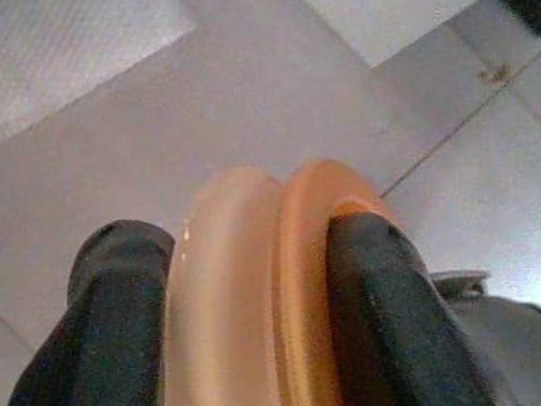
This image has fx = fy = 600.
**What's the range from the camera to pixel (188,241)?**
0.084 m

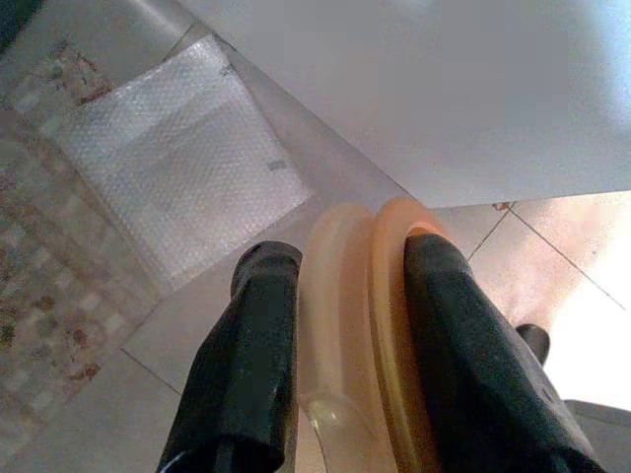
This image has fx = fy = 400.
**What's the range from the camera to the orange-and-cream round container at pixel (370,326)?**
0.072 m

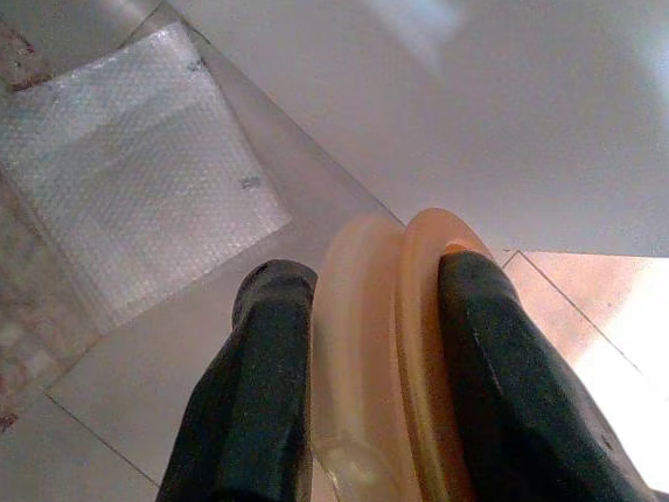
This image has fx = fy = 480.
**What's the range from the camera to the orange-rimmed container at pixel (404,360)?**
0.068 m

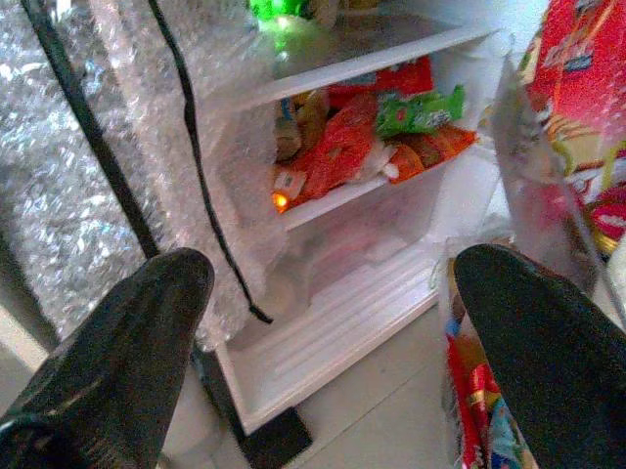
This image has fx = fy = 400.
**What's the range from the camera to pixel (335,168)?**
0.620 m

